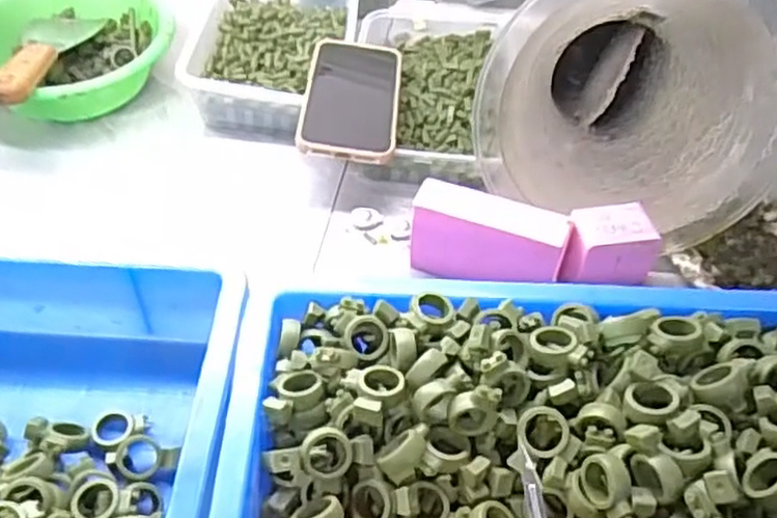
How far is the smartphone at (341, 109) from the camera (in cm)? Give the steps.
Opposite edges: (347, 42), (348, 159)
Physical span across the line of sight ≈ 10.1 cm
Span in pixels = √((348 - 347)² + (159 - 42)²) = 117 px
Focal length ≈ 720 px
Distance = focal length × physical span / span in pixels = 720 × 10.1 / 117 = 62.2 cm
